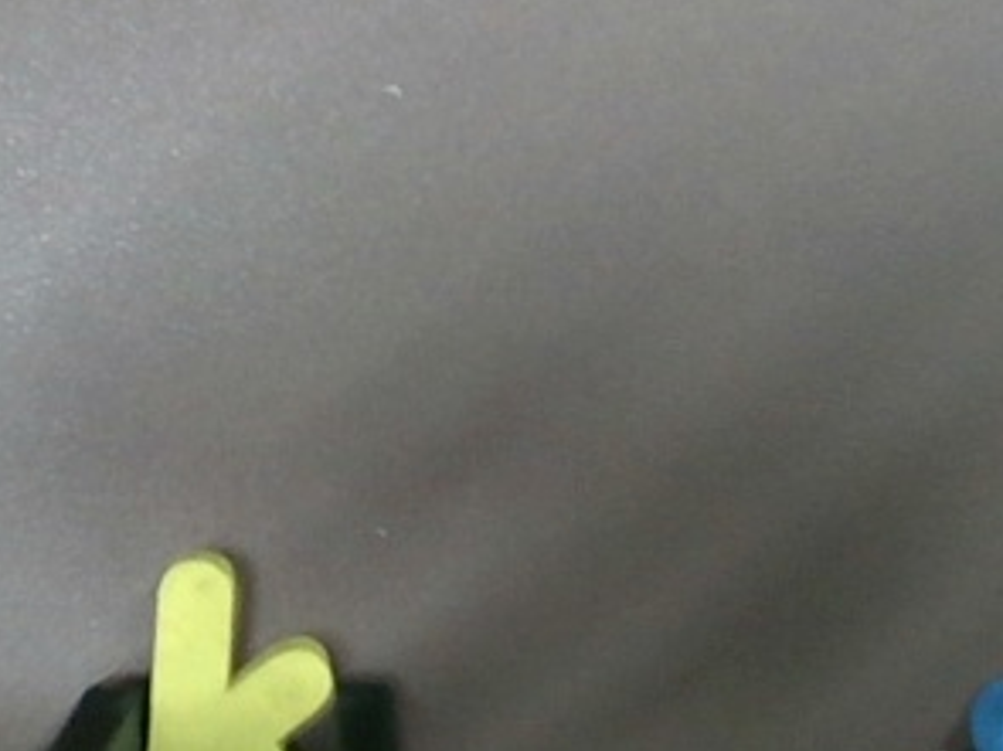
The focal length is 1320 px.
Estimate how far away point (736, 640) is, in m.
0.160
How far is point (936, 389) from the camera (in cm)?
16.3
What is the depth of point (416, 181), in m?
0.163
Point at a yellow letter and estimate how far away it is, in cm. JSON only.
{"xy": [219, 725], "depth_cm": 15.2}
